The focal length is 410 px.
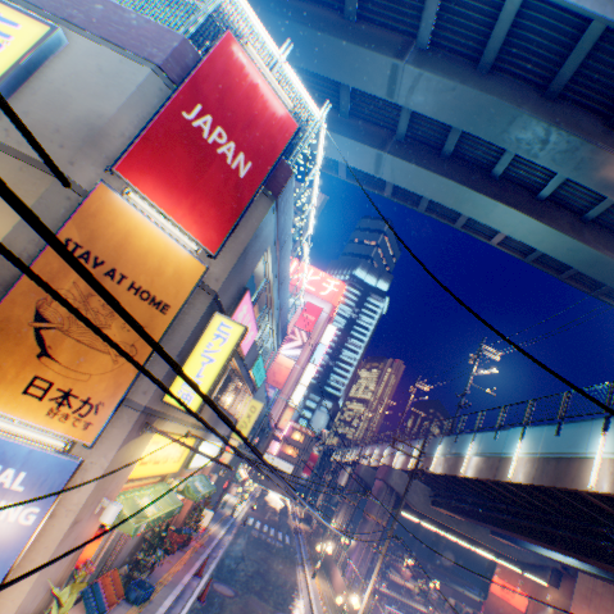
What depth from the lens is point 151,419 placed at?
389 inches

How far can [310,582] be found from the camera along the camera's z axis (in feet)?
83.4

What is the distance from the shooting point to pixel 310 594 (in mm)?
23048

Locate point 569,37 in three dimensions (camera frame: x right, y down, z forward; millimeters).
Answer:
(10412, -10599, 15897)

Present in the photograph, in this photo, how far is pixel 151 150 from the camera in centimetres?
869

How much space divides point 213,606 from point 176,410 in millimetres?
10486

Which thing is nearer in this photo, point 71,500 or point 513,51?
point 71,500

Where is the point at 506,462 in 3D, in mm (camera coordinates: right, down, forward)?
(9115, 7066, 17649)

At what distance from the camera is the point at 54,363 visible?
7.78 m

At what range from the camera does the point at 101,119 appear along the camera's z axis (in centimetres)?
835

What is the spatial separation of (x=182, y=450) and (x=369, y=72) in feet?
60.1

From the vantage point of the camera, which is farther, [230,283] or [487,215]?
[487,215]

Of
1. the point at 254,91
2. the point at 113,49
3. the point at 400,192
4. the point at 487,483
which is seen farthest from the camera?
the point at 400,192

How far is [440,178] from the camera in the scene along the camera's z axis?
22909 millimetres

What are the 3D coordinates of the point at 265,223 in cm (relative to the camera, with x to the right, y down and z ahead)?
(-105, -220, 1123)

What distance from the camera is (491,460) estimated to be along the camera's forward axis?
62.5 ft

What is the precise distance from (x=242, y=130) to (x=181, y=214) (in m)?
2.64

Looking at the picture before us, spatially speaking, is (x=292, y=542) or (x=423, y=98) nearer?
(x=423, y=98)

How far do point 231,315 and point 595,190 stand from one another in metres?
18.2

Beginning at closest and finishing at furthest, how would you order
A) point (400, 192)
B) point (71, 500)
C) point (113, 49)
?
1. point (71, 500)
2. point (113, 49)
3. point (400, 192)

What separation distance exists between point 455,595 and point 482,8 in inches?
2245

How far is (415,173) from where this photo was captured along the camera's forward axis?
23503 millimetres

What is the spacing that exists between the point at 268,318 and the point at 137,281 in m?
11.3
